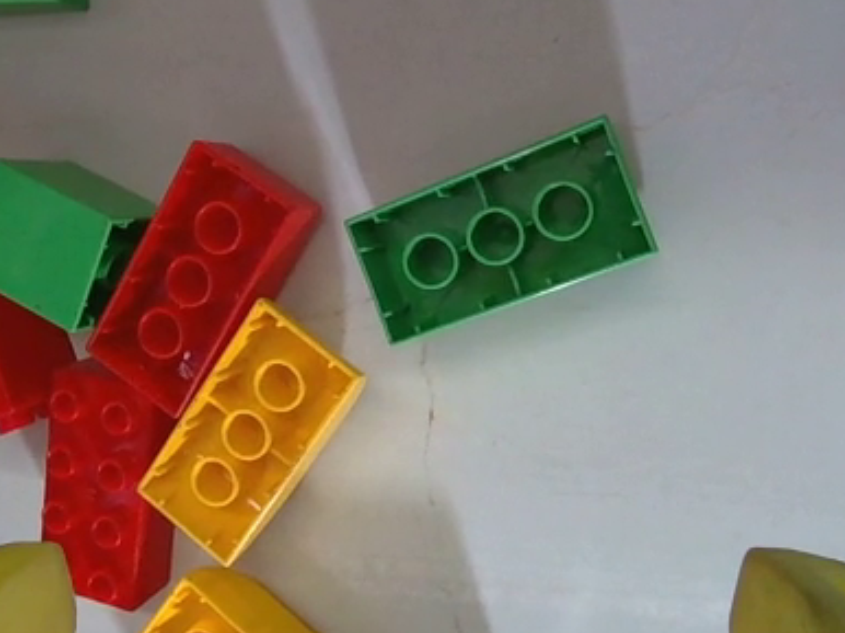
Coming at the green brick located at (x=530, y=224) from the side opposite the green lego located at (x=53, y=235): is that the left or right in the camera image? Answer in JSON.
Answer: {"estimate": "right"}
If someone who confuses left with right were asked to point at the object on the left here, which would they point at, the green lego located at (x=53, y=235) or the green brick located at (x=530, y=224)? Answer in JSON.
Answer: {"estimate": "the green brick"}
